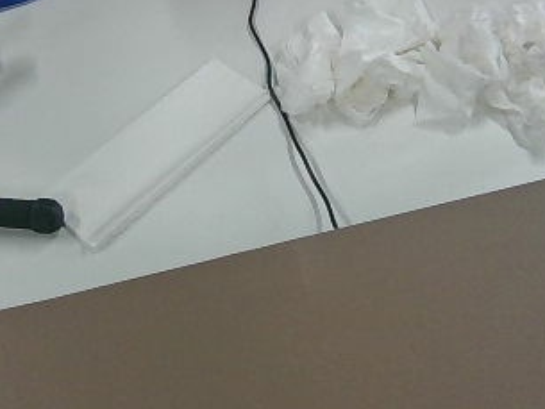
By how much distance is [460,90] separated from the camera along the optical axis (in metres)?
0.707

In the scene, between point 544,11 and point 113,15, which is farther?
point 113,15

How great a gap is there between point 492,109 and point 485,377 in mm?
310

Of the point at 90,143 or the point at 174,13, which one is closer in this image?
the point at 90,143

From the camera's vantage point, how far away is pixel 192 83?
29.93 inches

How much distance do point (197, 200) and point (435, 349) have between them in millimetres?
275

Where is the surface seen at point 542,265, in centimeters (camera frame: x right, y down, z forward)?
(16.4, 3.7, 50.4)

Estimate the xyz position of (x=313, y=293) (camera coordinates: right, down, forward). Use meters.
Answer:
(0.025, 0.054, 0.508)

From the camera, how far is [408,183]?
0.680 m

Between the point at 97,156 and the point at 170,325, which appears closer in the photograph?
the point at 170,325

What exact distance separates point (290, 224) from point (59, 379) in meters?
0.241

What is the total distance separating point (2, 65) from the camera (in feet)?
2.625

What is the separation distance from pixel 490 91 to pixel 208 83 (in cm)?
25.1

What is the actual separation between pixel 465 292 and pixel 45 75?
0.472 meters

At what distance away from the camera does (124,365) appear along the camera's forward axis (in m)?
0.492

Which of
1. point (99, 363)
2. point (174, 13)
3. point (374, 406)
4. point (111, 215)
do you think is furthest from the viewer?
point (174, 13)

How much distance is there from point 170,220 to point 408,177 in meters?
0.198

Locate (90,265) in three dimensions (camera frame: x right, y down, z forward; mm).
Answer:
(-144, 48, 661)

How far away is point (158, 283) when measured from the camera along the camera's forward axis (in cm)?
52.2

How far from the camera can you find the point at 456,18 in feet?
2.478

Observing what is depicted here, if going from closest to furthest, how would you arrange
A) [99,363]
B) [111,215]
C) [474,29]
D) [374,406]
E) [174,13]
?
[374,406], [99,363], [111,215], [474,29], [174,13]

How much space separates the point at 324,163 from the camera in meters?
0.700

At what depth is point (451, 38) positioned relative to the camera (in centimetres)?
73.6
